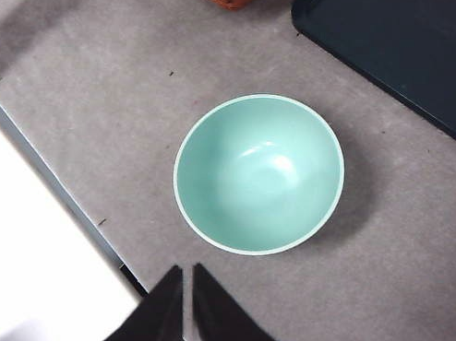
For the empty teal bowl, the width is 118 millimetres.
Relative to the camera, the empty teal bowl sits at a depth of 347 millimetres.
